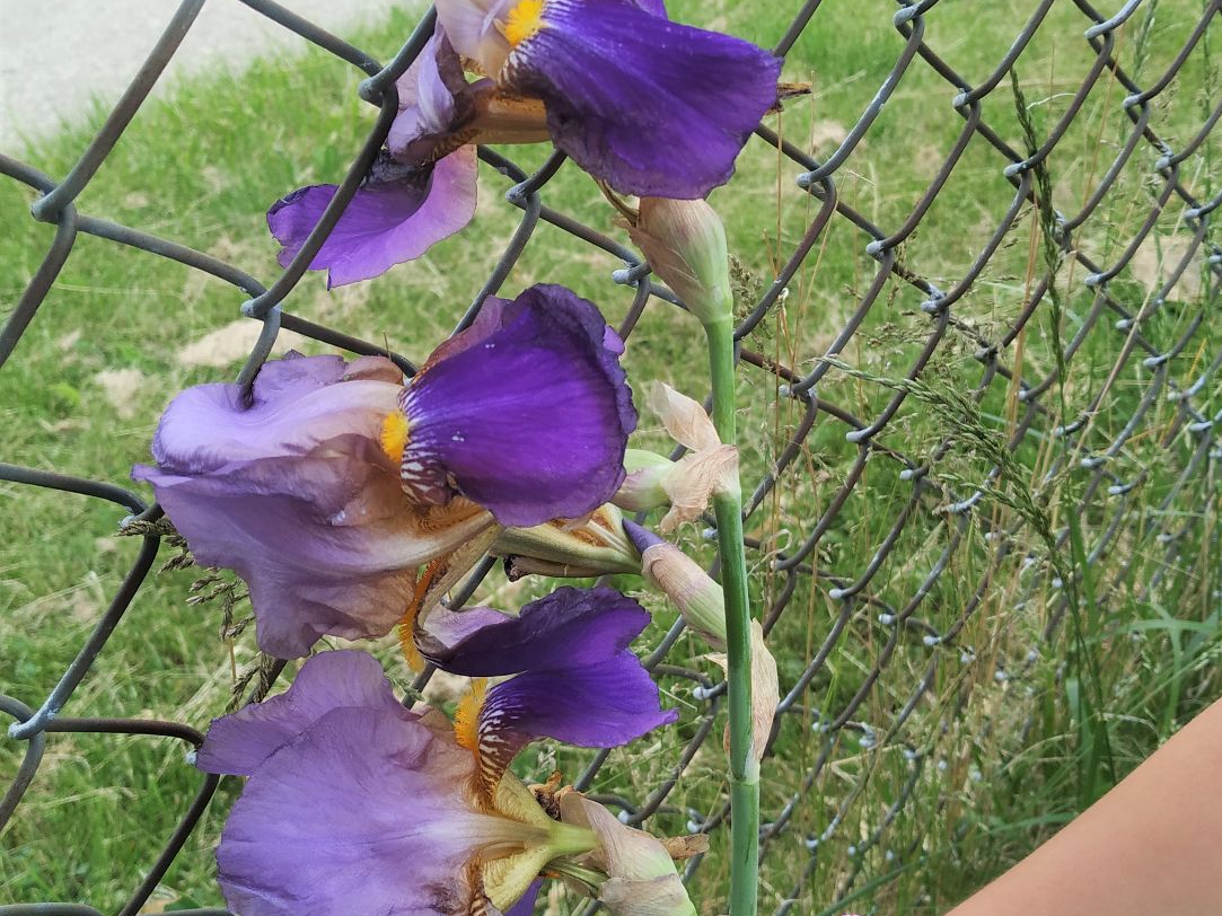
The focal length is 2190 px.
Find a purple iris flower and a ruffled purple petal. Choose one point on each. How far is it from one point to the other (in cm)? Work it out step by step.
Purple iris flower: pixel (394, 464), depth ≈ 41.8 cm
Ruffled purple petal: pixel (304, 500), depth ≈ 40.9 cm
Offset across the image ≈ 1.7 cm
Depth offset = 41.8 - 40.9 = 0.9 cm
Straight-line distance = √(offset across the image² + depth offset²) = √(1.7² + 0.9²) = 1.9 cm
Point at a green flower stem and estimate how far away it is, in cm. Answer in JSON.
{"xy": [739, 686], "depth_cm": 45.3}
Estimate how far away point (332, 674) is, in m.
0.433
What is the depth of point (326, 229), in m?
0.451
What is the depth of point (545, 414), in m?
0.409
